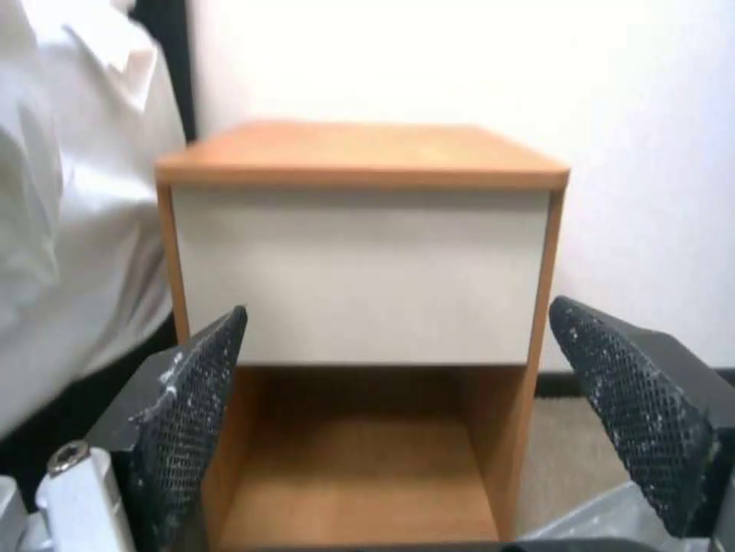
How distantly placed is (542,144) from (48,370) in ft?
2.396

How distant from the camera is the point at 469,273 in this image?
1.294ft

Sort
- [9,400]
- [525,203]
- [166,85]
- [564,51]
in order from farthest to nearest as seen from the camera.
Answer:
[564,51] → [166,85] → [525,203] → [9,400]

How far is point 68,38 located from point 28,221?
0.707ft

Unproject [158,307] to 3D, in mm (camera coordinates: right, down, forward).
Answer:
(-242, 28, 433)

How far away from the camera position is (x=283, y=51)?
2.030 feet

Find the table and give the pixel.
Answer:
(360, 153)

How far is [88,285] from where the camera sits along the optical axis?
0.344m

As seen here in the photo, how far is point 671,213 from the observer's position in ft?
2.392

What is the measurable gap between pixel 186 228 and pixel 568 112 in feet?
2.094

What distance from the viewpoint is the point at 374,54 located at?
24.54 inches

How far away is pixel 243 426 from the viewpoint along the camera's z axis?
0.585 meters

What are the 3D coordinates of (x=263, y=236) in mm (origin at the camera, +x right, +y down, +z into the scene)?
(-104, -30, 378)

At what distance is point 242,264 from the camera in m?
0.388

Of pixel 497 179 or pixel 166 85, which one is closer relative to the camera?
pixel 497 179

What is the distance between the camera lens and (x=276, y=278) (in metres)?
0.394

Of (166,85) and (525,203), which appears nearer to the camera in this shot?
(525,203)

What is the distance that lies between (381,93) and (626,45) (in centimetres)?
42.1
